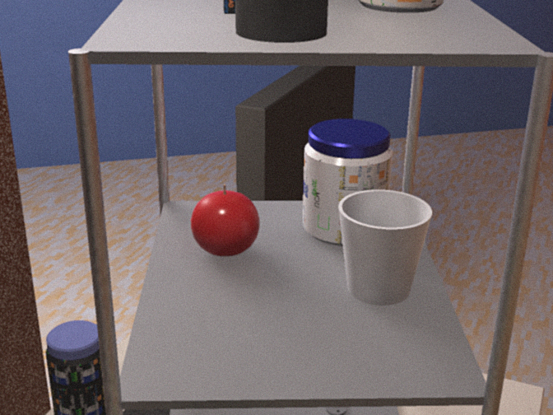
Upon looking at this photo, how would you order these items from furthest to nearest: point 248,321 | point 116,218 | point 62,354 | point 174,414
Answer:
1. point 116,218
2. point 174,414
3. point 62,354
4. point 248,321

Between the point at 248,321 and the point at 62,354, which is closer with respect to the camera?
the point at 248,321

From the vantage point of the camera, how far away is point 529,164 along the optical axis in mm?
480

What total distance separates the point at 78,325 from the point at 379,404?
17.29 inches

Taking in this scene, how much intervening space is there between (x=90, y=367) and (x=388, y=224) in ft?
1.25

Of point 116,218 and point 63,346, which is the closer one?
point 63,346

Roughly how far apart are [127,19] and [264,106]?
4.409ft

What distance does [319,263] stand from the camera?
29.34 inches

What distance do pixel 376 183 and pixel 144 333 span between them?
10.63 inches

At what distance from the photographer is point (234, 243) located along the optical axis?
725 millimetres

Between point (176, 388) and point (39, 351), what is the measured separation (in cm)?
86.7

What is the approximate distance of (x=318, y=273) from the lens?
2.383ft

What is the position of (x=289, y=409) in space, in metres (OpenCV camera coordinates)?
(0.016, 0.247, 0.936)

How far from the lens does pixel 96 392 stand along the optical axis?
0.87 metres

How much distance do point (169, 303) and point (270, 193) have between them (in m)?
1.31

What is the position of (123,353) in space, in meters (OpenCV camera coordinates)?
(-0.210, 0.200, 1.050)

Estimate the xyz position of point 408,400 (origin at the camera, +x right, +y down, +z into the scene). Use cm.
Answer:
(9.8, 14.3, 56.3)

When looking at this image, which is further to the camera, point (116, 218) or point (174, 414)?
point (116, 218)

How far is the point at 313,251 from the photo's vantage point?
76.7 centimetres

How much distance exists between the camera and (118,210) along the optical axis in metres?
2.93

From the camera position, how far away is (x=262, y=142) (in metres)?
1.89

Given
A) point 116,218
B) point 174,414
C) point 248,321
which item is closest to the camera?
point 248,321

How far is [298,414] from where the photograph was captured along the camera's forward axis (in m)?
0.93
